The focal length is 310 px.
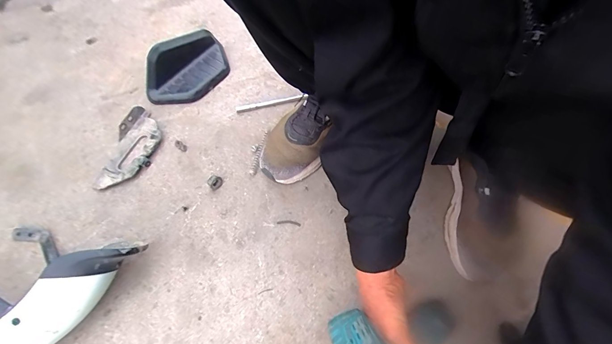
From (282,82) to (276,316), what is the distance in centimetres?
44.9

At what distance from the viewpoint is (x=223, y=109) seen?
0.641m

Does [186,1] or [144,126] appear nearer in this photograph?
[144,126]

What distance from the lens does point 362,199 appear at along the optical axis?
1.186 feet

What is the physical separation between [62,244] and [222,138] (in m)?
0.316

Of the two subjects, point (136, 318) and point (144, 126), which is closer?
point (136, 318)

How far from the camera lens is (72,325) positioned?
0.419m

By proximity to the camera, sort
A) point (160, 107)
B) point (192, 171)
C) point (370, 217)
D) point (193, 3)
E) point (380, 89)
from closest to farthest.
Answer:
1. point (380, 89)
2. point (370, 217)
3. point (192, 171)
4. point (160, 107)
5. point (193, 3)

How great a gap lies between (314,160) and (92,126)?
443 mm

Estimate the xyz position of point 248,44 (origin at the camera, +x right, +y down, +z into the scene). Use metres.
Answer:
(-0.135, -0.298, 0.730)

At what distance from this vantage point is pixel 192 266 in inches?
19.99

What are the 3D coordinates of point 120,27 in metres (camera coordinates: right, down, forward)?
(-0.449, -0.352, 0.760)

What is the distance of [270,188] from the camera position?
0.568 metres

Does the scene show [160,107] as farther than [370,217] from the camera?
Yes

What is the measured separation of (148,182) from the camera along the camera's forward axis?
22.36 inches

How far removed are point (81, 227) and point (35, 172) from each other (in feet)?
0.513

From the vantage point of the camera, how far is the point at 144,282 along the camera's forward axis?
0.494m

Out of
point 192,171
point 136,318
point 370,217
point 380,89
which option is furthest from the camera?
point 192,171

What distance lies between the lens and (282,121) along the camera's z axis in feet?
1.882

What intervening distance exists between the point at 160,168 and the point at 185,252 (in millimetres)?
168

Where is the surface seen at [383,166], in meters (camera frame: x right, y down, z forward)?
(0.087, -0.006, 0.349)

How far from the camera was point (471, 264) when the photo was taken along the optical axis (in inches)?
19.14

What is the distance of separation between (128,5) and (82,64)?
0.692ft
